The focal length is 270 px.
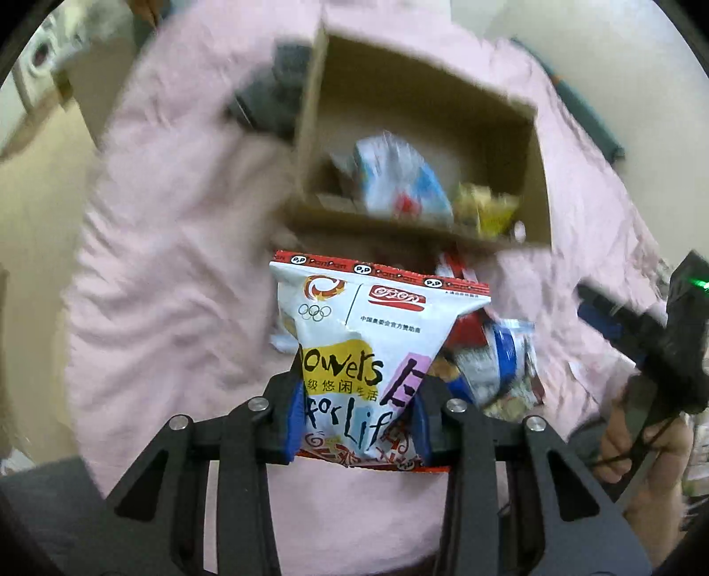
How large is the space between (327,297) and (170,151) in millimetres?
288

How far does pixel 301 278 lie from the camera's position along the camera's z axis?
108mm

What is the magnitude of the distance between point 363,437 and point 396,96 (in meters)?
0.337

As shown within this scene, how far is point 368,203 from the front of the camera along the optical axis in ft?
0.677

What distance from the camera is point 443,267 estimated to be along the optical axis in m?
0.230

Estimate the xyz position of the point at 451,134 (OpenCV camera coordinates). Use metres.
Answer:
(0.134, -0.211, 0.325)

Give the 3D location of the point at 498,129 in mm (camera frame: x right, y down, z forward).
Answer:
(198, -215, 296)

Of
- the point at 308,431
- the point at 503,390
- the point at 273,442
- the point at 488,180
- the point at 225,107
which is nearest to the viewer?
the point at 273,442

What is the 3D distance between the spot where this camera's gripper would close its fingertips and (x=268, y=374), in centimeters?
10.5

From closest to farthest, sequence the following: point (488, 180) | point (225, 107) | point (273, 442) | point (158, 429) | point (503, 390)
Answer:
point (273, 442), point (158, 429), point (503, 390), point (225, 107), point (488, 180)

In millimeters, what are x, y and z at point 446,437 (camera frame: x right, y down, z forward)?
(26, 44, 67)

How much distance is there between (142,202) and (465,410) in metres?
0.314

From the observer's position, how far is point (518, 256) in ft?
1.137

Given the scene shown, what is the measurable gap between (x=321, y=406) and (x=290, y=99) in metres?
0.328

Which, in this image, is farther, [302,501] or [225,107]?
[225,107]

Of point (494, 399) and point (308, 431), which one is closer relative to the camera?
point (308, 431)

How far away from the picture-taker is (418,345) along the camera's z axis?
0.288 feet

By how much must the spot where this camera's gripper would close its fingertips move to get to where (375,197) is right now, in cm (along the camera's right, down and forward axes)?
(1.6, -10.3, 7.7)

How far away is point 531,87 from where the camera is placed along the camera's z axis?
2.189 ft

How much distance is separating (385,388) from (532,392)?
0.677 feet

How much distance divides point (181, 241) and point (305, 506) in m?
0.243

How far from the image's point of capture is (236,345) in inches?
7.93

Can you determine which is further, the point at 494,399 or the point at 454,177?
the point at 454,177

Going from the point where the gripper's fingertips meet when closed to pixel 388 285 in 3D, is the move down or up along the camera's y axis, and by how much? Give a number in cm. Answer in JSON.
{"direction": "up", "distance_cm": 3.4}

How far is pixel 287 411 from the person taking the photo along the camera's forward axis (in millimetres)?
75

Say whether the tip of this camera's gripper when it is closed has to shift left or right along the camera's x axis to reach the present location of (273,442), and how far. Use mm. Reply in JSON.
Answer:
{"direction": "left", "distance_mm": 23}

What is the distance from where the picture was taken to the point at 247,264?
0.221 m
